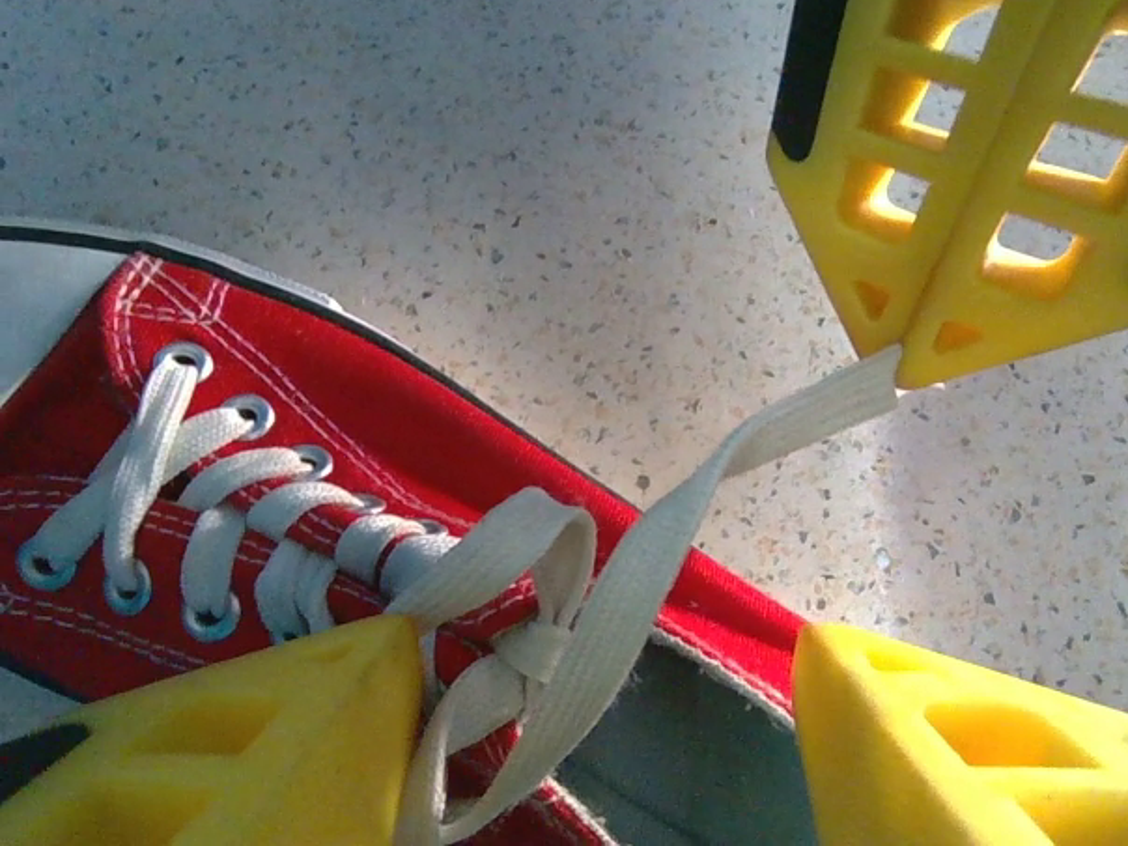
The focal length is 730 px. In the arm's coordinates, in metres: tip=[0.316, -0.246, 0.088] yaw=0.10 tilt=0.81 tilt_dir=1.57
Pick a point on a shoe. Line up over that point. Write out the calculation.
Shoe: at (238, 473)
Going straight down, the gripper lands at: (607, 663)
Gap right in the picture ~ -0.062 m
Gap up in the picture ~ 0.030 m
Picture right, in the arm's axes = (cos(yaw), sin(yaw)) = (cos(0.10), sin(0.10)) = (0.995, 0.100)
Picture up, in the arm's axes = (-sin(yaw), cos(yaw)) = (-0.100, 0.995)
Move = gap right * picture right + gap up * picture up = -0.062 * (0.995, 0.100) + 0.030 * (-0.100, 0.995) = (-0.065, 0.024) m
New position = tip + move = (0.316, -0.246) + (-0.065, 0.024) = (0.251, -0.222) m
Length of the move = sqrt((-0.065)**2 + 0.024**2) = 0.069 m
Lined up before the move (within 0.02 m)? 0.069 >= 0.02, so no
